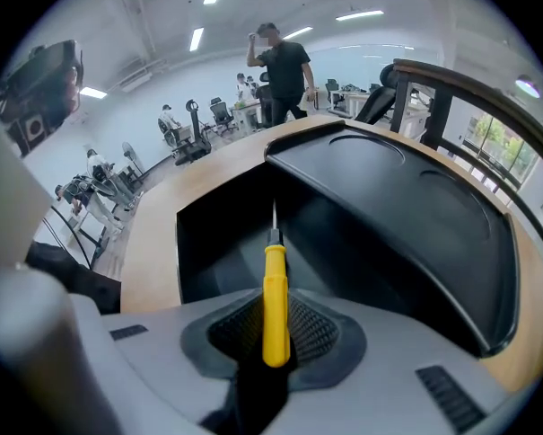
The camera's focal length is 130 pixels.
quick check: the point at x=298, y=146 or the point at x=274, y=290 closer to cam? point at x=274, y=290
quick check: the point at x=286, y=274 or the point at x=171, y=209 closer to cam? point at x=286, y=274
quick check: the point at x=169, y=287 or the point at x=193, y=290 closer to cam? point at x=193, y=290
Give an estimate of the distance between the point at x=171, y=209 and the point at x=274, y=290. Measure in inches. 10.7
